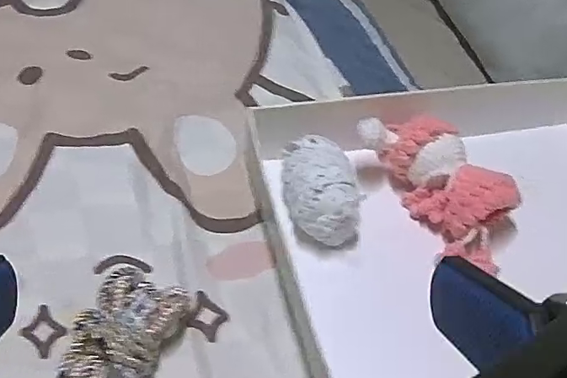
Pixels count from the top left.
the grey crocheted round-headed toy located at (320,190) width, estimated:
0.050 m.
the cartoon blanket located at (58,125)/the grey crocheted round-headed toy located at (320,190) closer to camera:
The grey crocheted round-headed toy.
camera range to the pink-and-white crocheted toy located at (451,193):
0.396 m.
